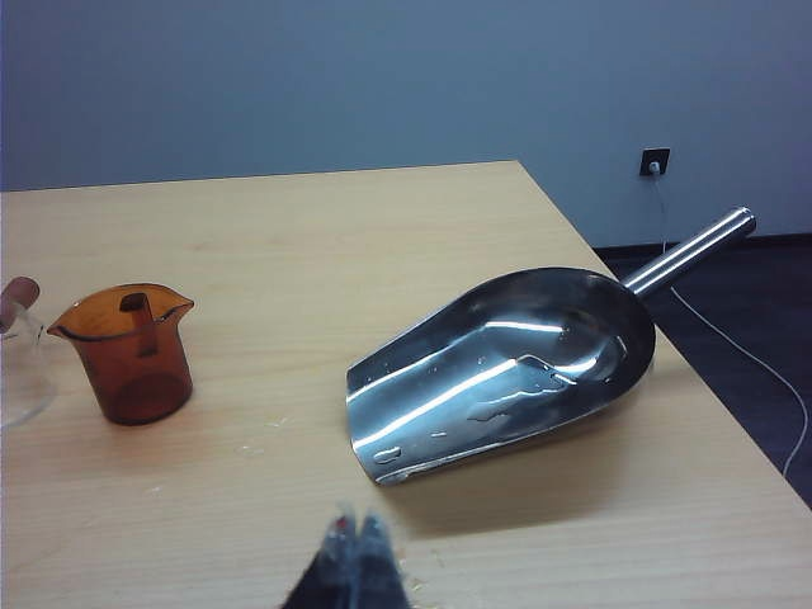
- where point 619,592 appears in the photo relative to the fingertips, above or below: Below.
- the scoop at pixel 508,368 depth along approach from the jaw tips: 197 millimeters.
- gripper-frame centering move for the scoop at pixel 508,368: Right: 58 millimeters, then down: 120 millimeters.
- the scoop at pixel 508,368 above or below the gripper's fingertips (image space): Above.
